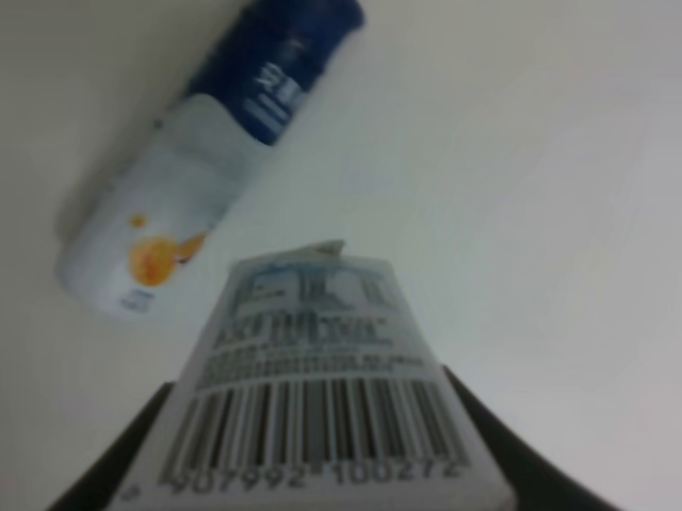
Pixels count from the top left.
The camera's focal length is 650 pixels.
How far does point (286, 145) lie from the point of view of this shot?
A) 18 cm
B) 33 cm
B

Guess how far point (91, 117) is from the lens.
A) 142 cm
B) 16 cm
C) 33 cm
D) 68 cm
C

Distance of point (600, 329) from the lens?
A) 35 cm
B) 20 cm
A

